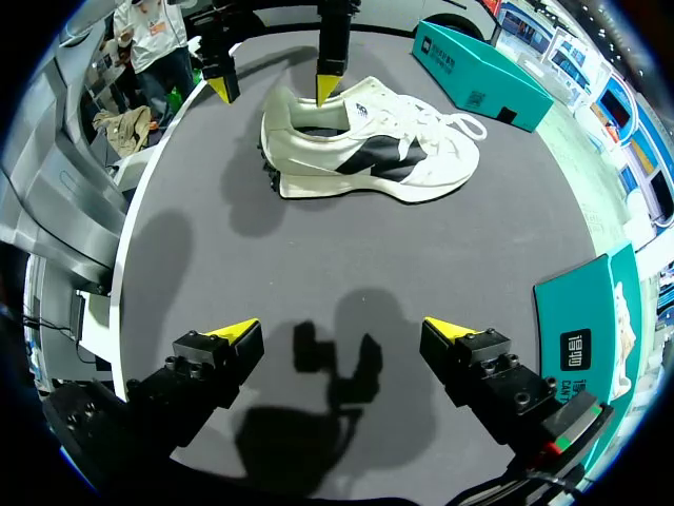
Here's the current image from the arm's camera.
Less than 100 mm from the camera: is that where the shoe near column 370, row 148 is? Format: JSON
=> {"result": false}
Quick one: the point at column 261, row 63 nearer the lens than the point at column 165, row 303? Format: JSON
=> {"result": false}
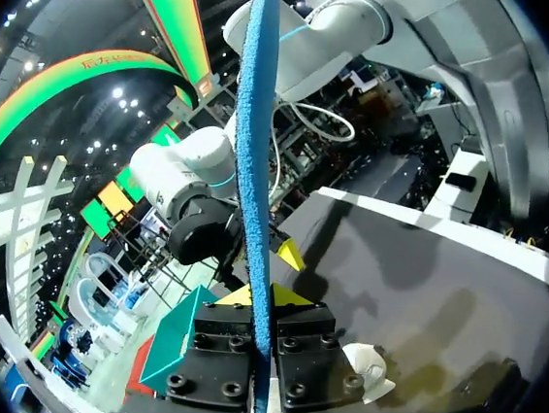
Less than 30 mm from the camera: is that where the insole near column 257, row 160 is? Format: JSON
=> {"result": false}
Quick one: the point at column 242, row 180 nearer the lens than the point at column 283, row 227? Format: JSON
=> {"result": true}
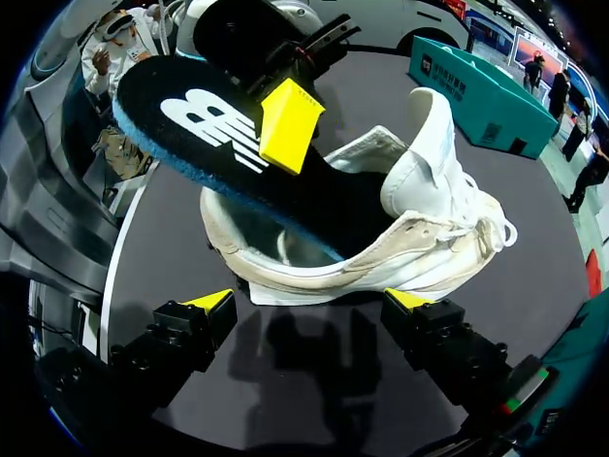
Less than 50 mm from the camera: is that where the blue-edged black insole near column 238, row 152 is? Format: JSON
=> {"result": false}
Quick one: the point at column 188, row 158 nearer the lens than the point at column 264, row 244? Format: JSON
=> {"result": true}
